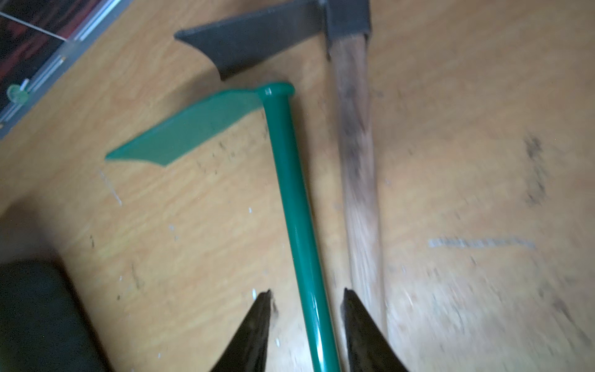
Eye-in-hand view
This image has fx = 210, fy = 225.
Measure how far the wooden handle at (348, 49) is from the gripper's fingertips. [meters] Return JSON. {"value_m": 0.145}
